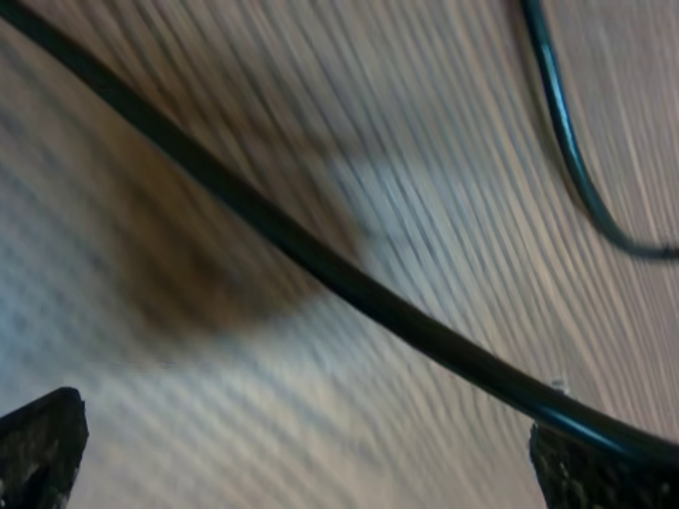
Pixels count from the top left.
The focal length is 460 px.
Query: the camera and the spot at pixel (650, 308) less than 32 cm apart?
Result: yes
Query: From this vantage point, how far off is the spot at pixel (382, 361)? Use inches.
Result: 5.9
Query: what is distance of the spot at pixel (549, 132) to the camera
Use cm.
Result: 14.3
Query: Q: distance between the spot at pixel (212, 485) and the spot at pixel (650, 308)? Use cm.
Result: 17.6
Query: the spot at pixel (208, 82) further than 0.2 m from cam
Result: no
